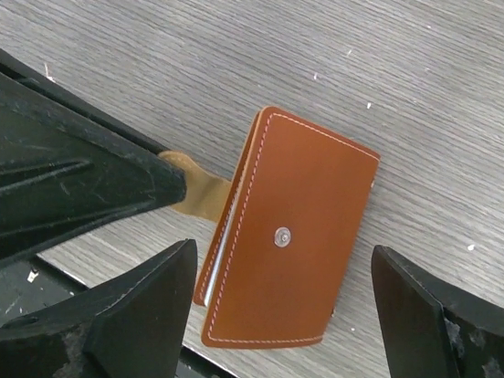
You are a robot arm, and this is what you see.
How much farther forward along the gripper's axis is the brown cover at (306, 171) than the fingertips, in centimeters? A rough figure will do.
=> 4
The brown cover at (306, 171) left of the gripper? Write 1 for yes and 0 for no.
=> 0
